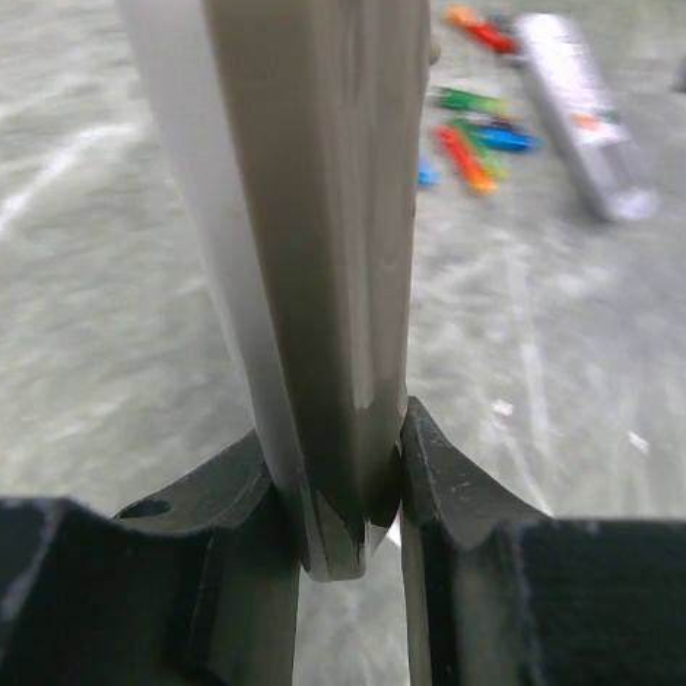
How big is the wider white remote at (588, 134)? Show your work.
True size ≈ 14.8 cm
Edge pixels: (527, 11), (631, 219)
Size in the image = √((631 - 527)² + (219 - 11)²) = 233 px
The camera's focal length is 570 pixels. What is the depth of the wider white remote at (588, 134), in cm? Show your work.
Distance = focal length · true size / size in the image = 570 · 14.8 / 233 = 36.2 cm
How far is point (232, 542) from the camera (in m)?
0.07
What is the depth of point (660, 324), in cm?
38.3
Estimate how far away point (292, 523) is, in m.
0.10
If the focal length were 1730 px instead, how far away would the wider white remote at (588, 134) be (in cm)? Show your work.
Distance = focal length · true size / size in the image = 1730 · 14.8 / 233 = 109.9 cm
